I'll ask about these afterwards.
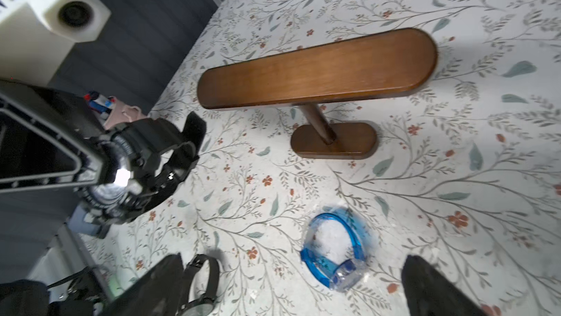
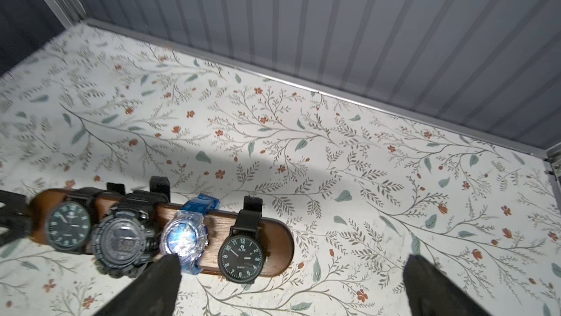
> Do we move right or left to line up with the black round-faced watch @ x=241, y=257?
Left.
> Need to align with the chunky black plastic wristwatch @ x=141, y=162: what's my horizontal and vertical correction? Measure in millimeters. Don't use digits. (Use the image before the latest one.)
Left by ninety-three millimetres, up by eleven millimetres.
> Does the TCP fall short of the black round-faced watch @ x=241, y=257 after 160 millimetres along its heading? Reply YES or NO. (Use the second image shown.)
NO.
